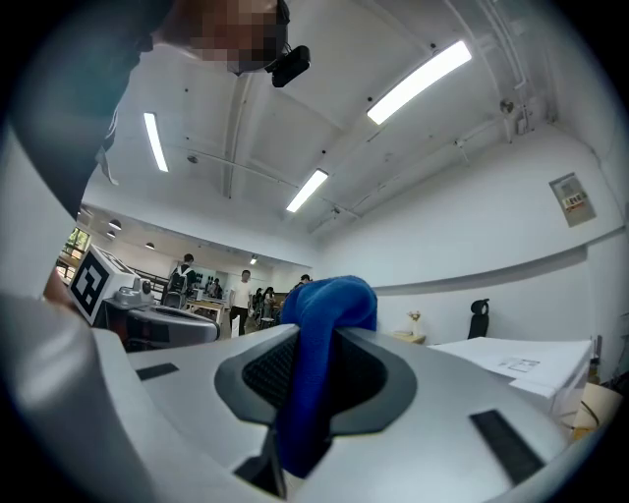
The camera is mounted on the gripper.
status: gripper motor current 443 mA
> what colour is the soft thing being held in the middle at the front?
it's blue.
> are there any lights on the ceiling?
yes, there are
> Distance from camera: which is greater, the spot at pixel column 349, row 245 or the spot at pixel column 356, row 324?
spot at pixel column 349, row 245
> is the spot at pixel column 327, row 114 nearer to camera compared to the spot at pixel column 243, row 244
Yes.
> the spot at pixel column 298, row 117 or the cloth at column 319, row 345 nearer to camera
cloth at column 319, row 345
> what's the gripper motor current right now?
the gripper motor current is 443 mA.
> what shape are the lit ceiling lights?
they're long, thin rectangles.
